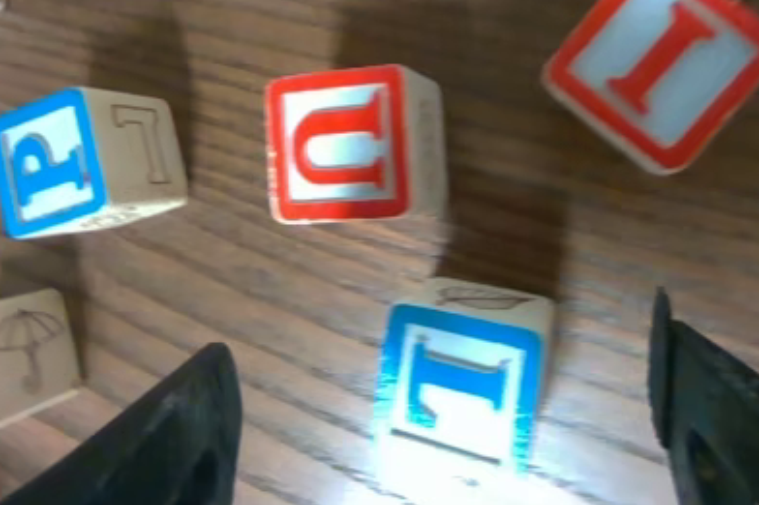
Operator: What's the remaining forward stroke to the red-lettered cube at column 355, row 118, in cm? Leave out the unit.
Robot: 4.5
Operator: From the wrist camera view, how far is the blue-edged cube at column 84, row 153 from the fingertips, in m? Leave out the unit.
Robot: 0.098
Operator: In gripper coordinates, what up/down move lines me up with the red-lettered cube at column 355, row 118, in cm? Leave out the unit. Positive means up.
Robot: 2.7
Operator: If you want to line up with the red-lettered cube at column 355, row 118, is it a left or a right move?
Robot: left
